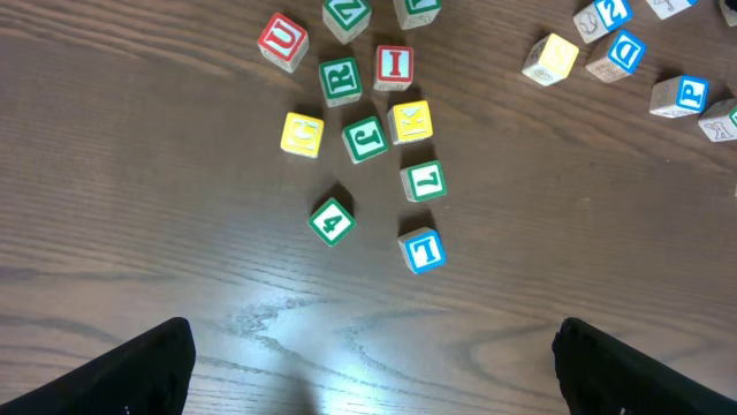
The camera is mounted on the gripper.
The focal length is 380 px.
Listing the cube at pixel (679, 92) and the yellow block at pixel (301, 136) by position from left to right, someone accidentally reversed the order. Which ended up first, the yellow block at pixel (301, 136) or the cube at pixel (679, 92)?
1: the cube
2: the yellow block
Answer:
1
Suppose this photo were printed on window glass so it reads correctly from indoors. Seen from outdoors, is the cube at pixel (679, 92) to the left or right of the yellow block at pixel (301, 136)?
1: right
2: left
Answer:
2
